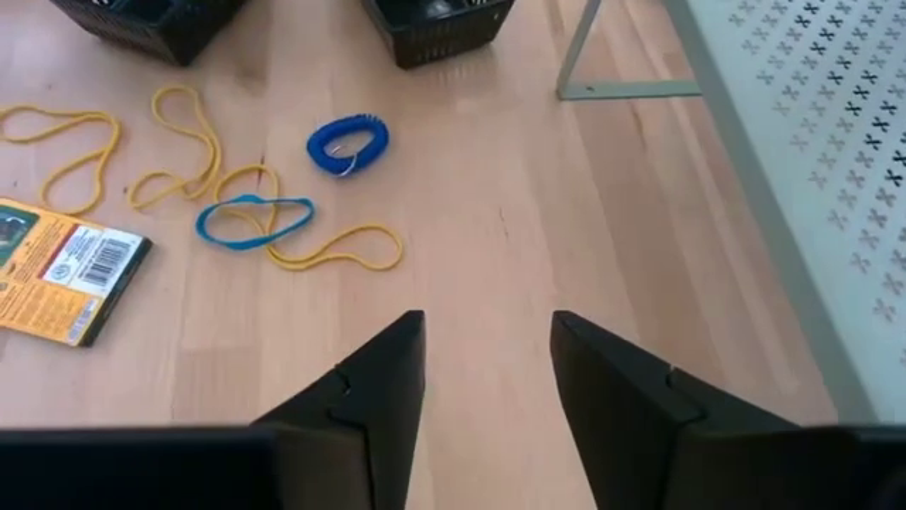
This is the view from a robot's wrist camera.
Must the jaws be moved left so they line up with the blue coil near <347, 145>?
yes
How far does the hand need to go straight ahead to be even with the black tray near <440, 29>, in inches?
11
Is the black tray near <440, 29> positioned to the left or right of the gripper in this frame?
left
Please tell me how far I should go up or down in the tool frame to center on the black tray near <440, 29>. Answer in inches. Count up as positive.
4
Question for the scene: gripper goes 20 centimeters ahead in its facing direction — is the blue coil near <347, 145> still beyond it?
yes
